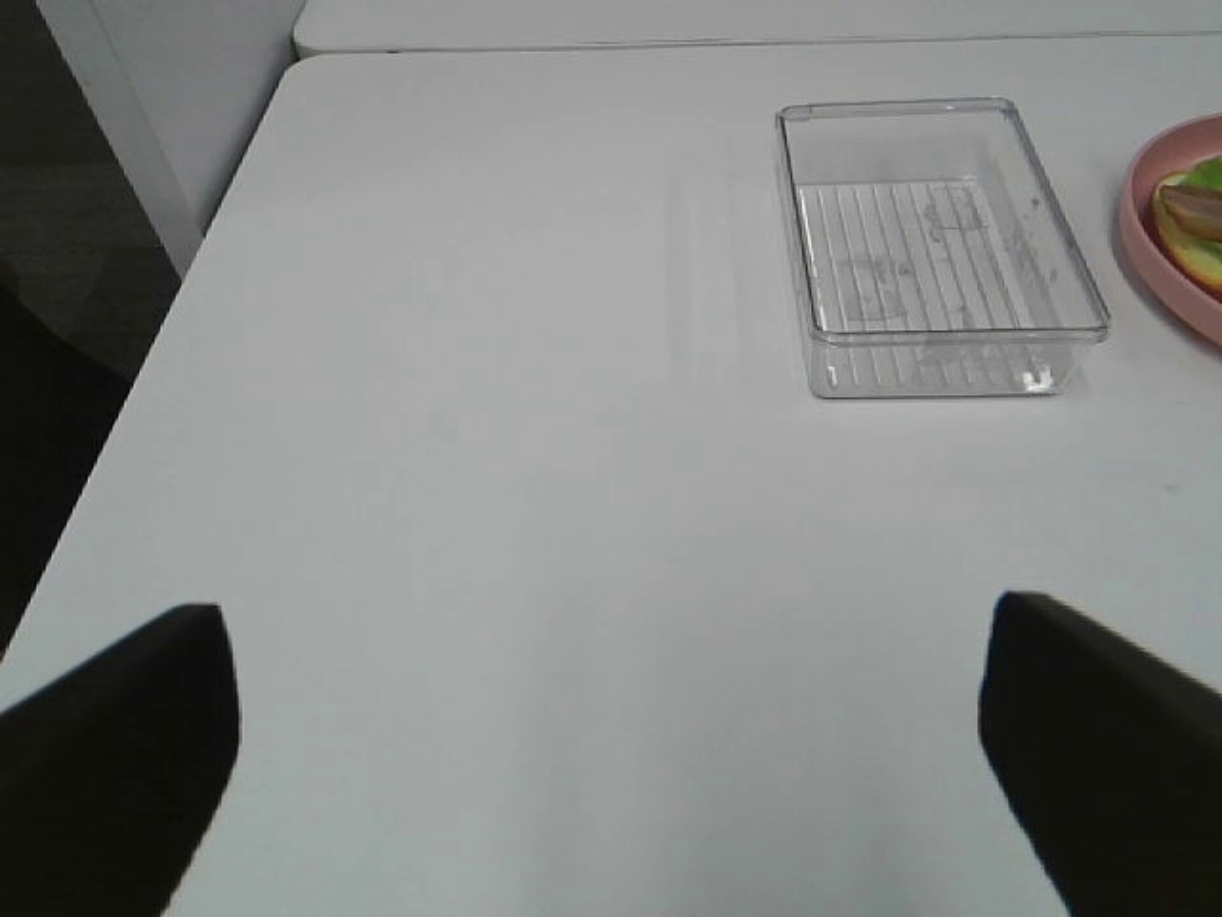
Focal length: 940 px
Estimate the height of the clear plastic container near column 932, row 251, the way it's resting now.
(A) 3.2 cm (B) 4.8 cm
B
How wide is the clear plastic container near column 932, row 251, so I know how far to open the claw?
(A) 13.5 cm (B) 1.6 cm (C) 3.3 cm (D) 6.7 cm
A
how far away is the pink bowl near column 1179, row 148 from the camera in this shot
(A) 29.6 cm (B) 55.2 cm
B
